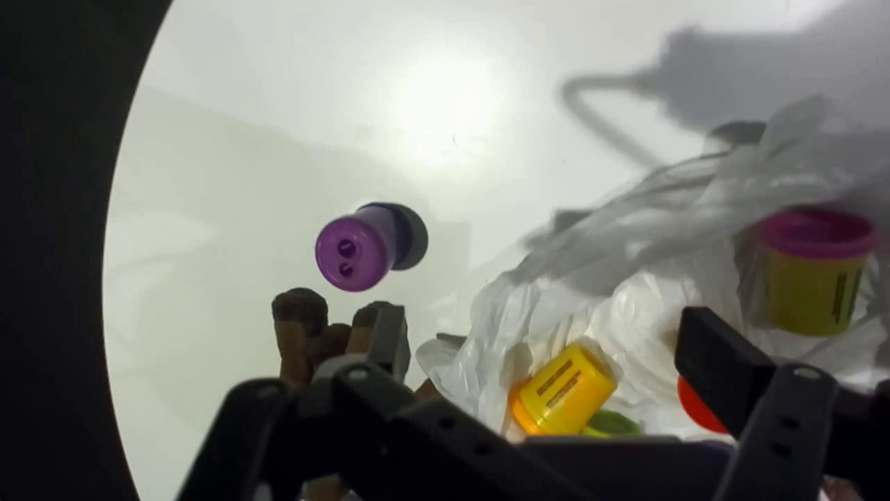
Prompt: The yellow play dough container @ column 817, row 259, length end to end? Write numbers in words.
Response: Three inches.

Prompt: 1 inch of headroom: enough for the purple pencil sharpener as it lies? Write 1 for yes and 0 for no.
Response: 0

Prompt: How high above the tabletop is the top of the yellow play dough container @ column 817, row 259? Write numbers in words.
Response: Two inches.

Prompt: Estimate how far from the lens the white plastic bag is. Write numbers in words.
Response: Ten inches.

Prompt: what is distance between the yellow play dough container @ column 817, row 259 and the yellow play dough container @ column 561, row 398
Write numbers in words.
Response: Six inches.

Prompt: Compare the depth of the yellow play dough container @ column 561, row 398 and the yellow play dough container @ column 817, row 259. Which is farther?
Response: The yellow play dough container @ column 561, row 398.

